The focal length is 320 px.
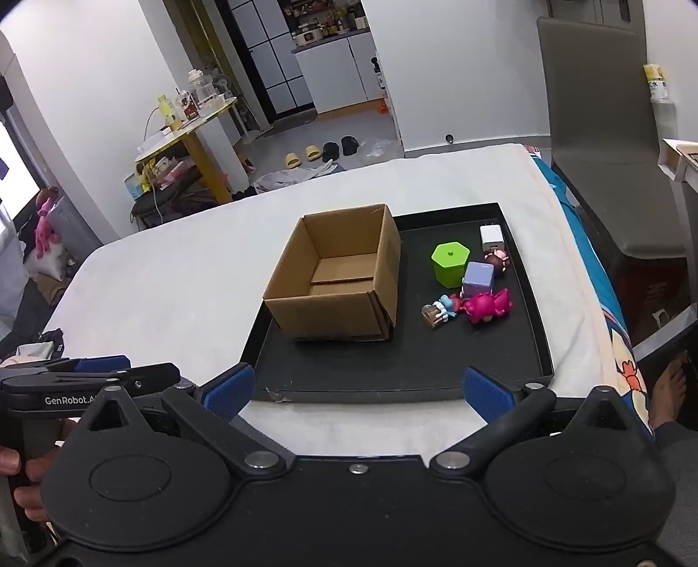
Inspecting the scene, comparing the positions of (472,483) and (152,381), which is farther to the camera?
(152,381)

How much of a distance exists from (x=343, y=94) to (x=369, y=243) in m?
2.43

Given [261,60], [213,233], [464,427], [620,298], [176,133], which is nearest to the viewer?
[464,427]

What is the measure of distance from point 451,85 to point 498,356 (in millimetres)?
1453

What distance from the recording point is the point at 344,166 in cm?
179.8

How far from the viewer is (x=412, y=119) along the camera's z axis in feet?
4.90

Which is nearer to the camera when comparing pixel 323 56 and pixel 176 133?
pixel 176 133

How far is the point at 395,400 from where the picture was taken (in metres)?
0.36

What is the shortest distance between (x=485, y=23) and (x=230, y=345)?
1.60m

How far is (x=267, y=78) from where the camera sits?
8.802ft

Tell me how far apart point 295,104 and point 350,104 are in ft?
2.58

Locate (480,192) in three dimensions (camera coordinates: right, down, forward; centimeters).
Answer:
(24.1, -19.6, 60.4)

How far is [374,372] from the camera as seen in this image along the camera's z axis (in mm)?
405

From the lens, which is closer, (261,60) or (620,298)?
(620,298)

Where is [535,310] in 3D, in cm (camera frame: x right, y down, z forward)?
(22.1, 2.6, 36.9)

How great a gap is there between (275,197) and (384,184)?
1.016 ft

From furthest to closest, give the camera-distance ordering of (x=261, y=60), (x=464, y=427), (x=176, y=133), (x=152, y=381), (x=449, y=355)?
(x=261, y=60) > (x=176, y=133) > (x=449, y=355) > (x=464, y=427) > (x=152, y=381)

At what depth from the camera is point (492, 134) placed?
1474 mm

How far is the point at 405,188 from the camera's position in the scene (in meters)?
0.68

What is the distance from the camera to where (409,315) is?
0.45 m

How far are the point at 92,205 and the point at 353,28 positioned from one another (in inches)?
91.40

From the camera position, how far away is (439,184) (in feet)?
2.17

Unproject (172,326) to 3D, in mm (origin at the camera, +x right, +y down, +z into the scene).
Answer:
(-386, 76, 589)
